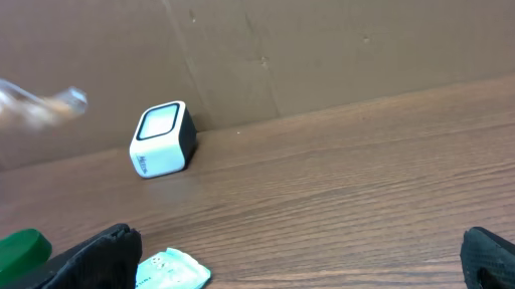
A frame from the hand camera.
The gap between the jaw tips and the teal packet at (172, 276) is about 11 inches.
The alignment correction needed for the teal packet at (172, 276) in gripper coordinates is 5 inches to the left and 8 inches down.
